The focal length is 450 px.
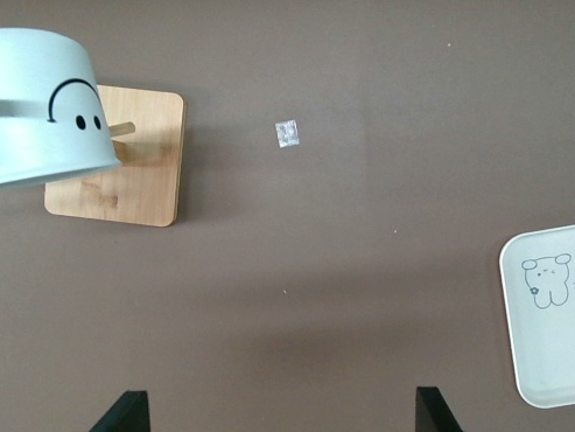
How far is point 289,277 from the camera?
0.554 m

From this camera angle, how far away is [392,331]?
21.49 inches

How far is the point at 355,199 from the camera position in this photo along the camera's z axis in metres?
0.542

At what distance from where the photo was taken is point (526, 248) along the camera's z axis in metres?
0.523

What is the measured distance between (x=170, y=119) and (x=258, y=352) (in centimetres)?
30.2

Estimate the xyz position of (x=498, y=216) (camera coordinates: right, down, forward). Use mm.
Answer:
(253, 1, 527)

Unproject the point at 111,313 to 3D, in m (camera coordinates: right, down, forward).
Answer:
(-0.221, 0.123, 0.578)

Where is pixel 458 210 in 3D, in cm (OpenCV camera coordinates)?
(20.6, -0.6, 53.1)

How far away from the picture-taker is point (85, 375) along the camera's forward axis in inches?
23.03

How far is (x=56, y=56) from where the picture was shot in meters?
0.289

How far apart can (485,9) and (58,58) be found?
1.506ft

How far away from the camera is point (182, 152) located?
21.88 inches

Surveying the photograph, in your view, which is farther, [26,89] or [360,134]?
[360,134]

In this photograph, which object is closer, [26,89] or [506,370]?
[26,89]

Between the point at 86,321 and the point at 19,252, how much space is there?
12.1cm

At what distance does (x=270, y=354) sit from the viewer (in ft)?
1.843

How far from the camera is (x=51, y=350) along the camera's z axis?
1.928 ft

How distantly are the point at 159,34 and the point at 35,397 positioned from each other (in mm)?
485

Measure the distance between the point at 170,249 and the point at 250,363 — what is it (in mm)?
173

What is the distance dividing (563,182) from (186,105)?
46.1 cm
